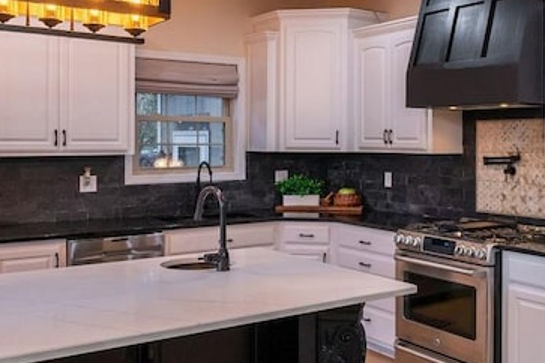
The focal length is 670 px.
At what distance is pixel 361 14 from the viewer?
4912 millimetres

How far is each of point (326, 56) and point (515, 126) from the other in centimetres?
152

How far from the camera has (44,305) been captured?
2.24m

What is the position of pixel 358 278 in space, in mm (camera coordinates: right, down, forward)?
(338, 379, 2645)

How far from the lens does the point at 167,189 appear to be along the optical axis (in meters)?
5.01

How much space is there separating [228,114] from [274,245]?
1158 mm

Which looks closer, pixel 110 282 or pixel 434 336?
pixel 110 282

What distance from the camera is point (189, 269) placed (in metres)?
2.87

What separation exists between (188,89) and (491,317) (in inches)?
107

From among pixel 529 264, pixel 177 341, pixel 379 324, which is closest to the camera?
pixel 177 341

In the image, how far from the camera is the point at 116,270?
282cm

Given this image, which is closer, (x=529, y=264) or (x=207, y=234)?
(x=529, y=264)

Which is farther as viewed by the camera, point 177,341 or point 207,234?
point 207,234

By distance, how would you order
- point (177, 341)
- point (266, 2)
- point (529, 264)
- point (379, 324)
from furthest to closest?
point (266, 2), point (379, 324), point (529, 264), point (177, 341)

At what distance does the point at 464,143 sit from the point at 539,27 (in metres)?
1.07

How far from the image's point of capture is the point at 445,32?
4.06 metres

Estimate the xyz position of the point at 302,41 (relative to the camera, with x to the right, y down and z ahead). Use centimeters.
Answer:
(22, -105, 496)

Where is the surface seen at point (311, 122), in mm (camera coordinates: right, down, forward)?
(293, -444, 4999)

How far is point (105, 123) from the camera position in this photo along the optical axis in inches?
175

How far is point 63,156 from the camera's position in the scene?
179 inches

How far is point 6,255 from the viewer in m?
3.94

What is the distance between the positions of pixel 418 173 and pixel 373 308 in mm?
1032

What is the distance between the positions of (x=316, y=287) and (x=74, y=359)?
0.85 meters
